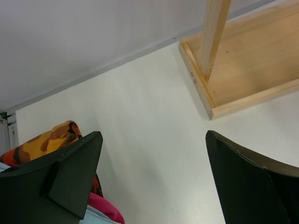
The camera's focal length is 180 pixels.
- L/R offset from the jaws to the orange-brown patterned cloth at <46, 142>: left by 17.5 centimeters
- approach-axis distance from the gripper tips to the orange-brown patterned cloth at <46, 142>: 7.2 centimeters
